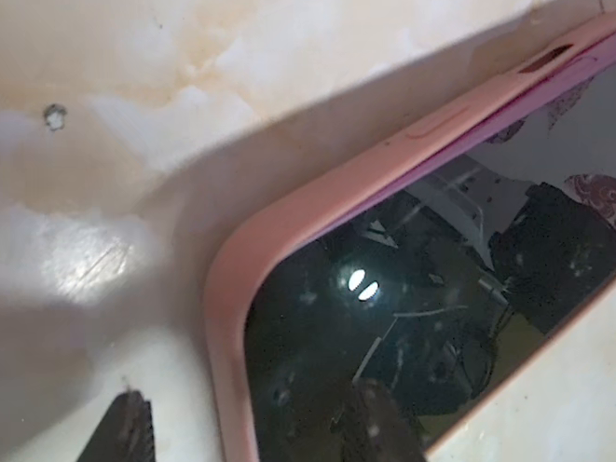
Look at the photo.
estimated depth of the spot at column 244, row 387: 11.3 centimetres.
the spot at column 500, row 75 depth from viewpoint: 14.1 centimetres.
lens-to-spot at column 251, row 281 distance: 10.6 centimetres.
